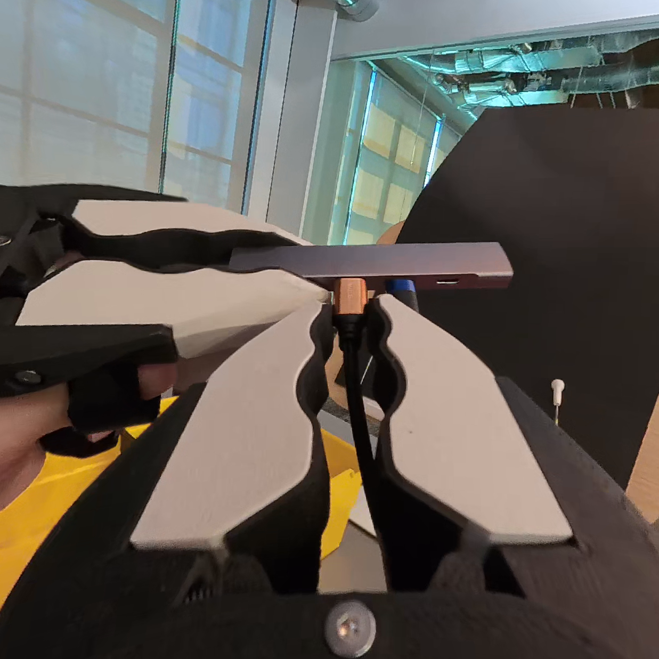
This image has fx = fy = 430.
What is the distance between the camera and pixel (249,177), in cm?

354.4

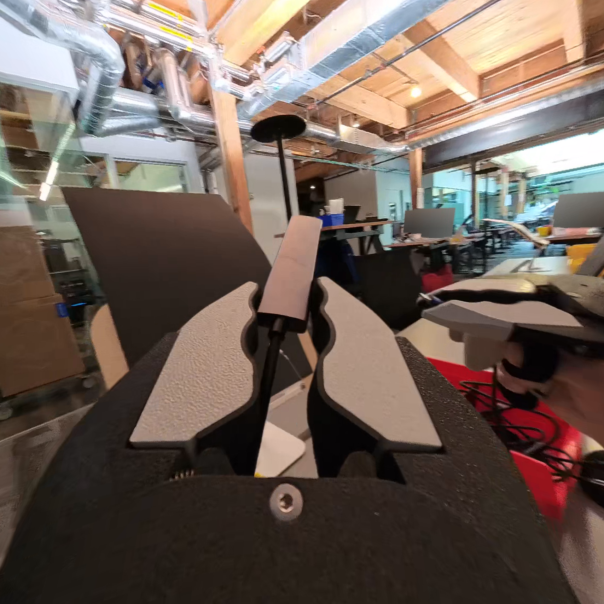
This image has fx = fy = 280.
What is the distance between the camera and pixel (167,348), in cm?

8.5

